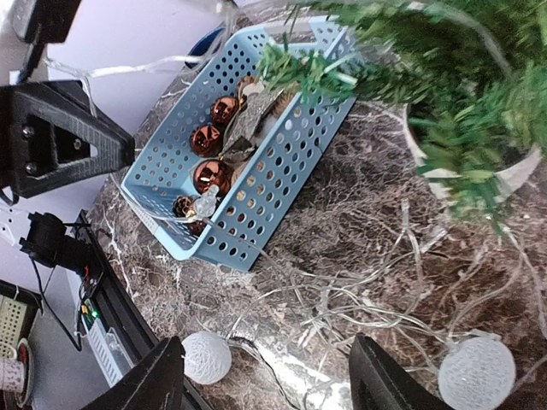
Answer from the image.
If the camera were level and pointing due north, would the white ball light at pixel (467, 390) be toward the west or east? east
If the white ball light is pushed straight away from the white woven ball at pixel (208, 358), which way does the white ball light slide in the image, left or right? right
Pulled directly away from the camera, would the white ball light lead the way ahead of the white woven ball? no
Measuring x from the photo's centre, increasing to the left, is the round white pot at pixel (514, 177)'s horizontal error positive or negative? negative
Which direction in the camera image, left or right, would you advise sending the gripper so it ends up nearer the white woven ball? left
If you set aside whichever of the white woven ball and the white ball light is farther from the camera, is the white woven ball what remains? no
